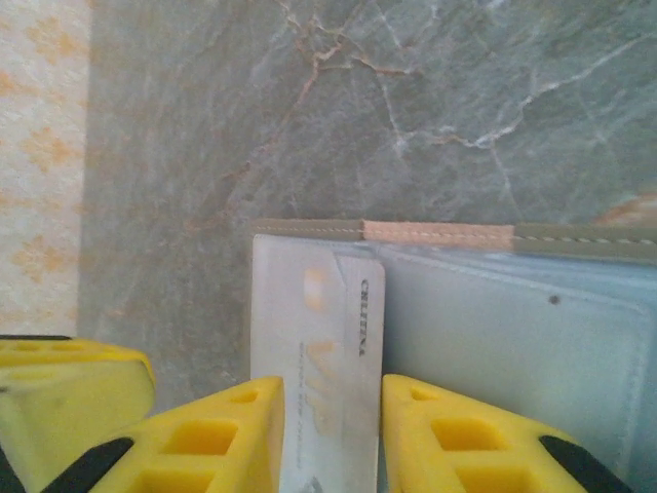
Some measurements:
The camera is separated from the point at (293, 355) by 12.3cm.
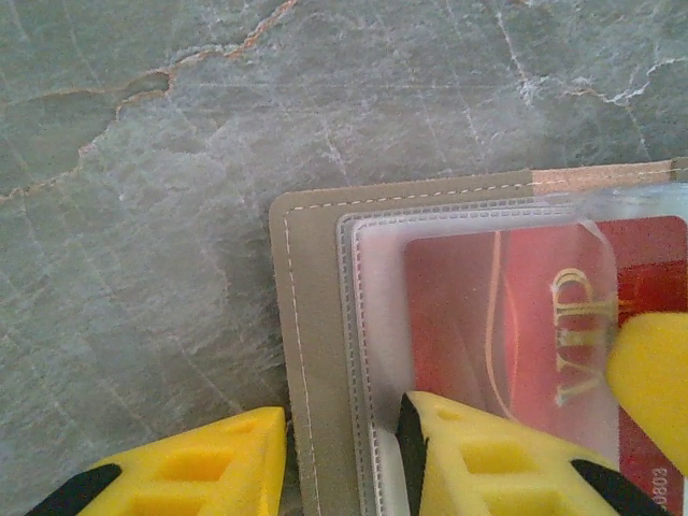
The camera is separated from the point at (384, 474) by 9.5cm.
